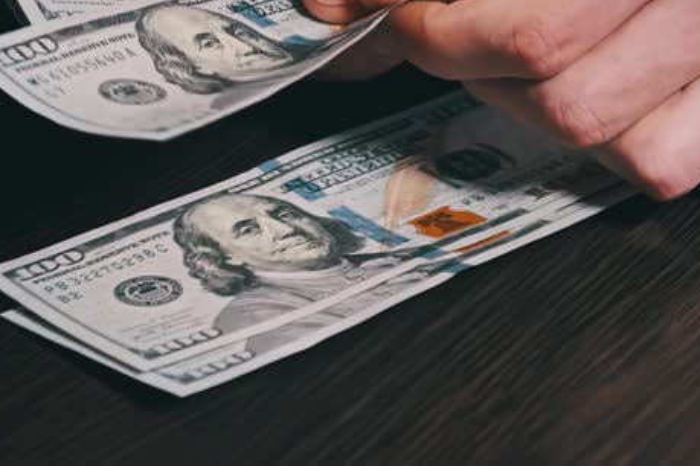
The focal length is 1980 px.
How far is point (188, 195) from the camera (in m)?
0.47
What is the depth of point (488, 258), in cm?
44.3
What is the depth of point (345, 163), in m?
0.49
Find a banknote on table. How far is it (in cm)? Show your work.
Location: (301, 235)
Endpoints: (35, 312), (598, 166)
Apparent size = √((598 - 35)² + (312 - 166)²) = 582 px
Physical size ≈ 13.5 cm
Depth = focal length × physical size / apparent size = 1980 × 13.5 / 582 = 45.9 cm
